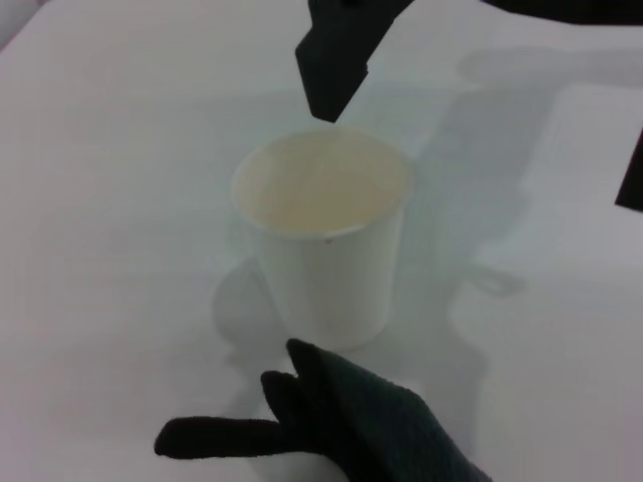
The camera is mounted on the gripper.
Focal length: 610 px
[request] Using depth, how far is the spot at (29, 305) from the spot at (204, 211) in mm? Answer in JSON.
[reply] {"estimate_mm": 107}
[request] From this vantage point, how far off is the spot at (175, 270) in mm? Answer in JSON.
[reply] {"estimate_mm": 331}
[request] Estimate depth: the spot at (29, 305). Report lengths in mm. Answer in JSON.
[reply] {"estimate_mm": 320}
